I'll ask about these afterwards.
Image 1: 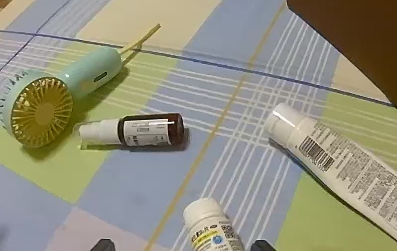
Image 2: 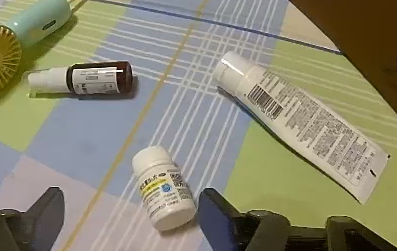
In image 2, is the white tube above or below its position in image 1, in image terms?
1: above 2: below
1: above

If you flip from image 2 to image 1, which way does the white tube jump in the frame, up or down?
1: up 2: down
2: down

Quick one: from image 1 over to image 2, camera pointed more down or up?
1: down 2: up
1: down

